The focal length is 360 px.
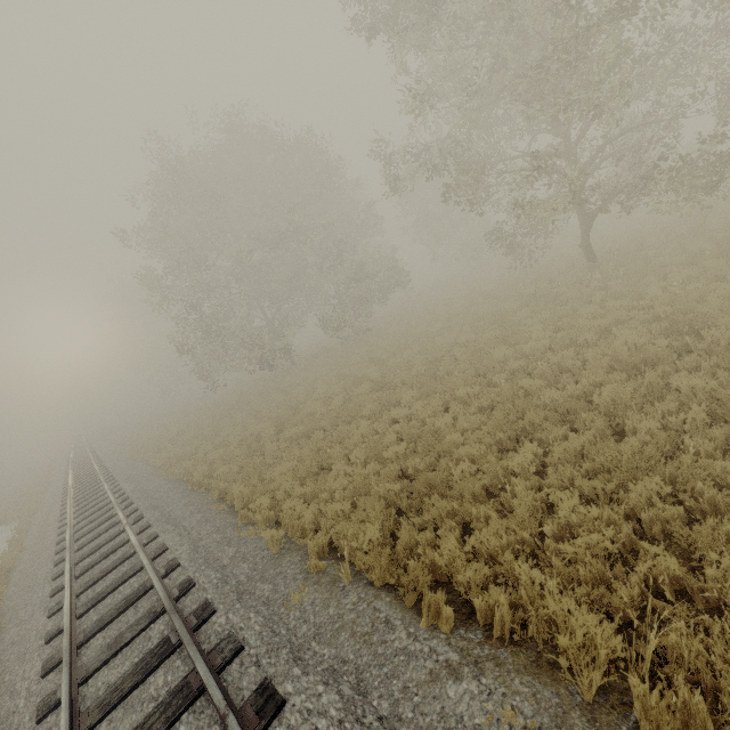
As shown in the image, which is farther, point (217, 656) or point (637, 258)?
point (637, 258)

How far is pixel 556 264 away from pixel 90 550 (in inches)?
951

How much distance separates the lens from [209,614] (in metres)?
5.81

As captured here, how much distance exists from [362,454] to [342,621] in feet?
15.9

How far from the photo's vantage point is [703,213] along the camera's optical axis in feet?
53.3

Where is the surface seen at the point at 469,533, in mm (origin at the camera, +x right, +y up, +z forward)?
(1701, -2742, 5949)

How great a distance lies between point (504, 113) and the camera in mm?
18750

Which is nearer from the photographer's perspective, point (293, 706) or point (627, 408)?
point (293, 706)

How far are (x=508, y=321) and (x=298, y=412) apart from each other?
32.4 ft

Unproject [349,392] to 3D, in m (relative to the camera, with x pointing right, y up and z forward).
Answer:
(-0.63, -1.15, 15.02)

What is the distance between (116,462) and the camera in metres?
24.5

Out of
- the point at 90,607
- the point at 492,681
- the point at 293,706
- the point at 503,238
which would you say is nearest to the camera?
the point at 492,681

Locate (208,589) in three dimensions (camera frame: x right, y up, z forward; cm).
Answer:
(-281, -402, 655)

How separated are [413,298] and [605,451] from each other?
33.7 metres

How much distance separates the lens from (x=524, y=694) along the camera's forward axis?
328cm

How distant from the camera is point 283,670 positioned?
14.4ft

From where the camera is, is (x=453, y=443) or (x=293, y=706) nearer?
(x=293, y=706)

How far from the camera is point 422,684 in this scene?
3688 millimetres

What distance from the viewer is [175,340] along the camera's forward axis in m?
24.1

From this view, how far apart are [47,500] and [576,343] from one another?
30502 mm

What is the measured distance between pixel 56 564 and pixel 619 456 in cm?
1500

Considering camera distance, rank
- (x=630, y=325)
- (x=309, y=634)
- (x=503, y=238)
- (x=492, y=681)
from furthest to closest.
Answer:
(x=503, y=238) → (x=630, y=325) → (x=309, y=634) → (x=492, y=681)

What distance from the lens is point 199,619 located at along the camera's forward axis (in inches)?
228
